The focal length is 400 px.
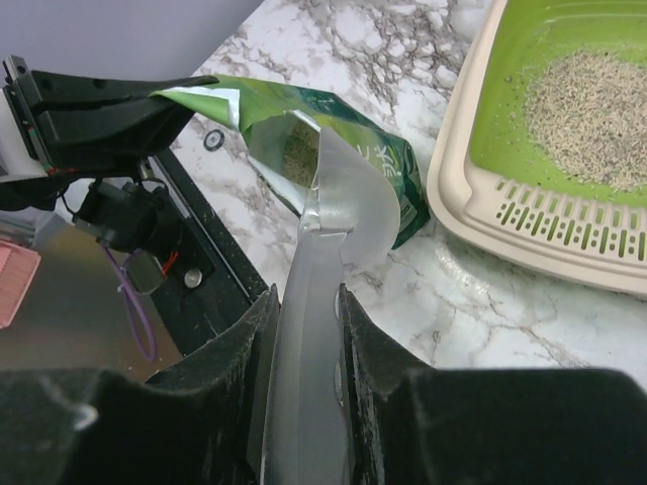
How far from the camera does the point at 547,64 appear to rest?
481 mm

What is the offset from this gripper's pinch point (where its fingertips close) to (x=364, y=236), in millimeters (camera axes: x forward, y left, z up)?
(36, -24, 23)

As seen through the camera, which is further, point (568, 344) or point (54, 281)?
point (54, 281)

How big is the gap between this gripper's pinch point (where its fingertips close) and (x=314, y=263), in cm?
1.4

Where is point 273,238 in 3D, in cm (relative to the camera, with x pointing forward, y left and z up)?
(55.8, 7.4, 0.8)

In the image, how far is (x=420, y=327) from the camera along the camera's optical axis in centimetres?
45.1

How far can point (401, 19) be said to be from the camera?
58.3cm

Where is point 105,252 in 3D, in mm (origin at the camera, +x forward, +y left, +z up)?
(629, 352, -12)

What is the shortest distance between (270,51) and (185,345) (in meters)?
0.492

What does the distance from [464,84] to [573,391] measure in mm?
406

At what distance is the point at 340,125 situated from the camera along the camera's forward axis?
33.3 cm

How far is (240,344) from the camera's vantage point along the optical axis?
9.3 cm

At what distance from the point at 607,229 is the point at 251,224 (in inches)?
16.77

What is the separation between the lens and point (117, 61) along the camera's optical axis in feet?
2.179

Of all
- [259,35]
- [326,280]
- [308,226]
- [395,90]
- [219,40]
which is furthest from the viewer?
[219,40]

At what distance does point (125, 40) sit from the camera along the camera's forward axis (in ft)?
2.134

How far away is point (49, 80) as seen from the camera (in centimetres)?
25.4

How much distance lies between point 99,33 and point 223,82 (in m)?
0.476

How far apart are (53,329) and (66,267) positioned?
109 millimetres

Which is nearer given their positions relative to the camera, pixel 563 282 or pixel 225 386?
pixel 225 386

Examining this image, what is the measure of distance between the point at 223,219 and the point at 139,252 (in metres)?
0.164

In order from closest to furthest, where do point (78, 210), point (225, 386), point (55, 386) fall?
point (55, 386) → point (225, 386) → point (78, 210)

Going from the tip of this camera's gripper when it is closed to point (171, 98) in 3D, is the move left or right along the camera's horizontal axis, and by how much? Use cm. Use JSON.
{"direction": "left", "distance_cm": 10.5}

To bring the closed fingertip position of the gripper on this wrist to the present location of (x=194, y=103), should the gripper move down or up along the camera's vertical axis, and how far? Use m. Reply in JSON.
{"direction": "up", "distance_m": 0.118}

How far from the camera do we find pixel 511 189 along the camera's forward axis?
37.2cm

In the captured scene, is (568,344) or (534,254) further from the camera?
(568,344)

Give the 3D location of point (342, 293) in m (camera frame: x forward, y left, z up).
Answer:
(0.137, -0.005, -0.017)
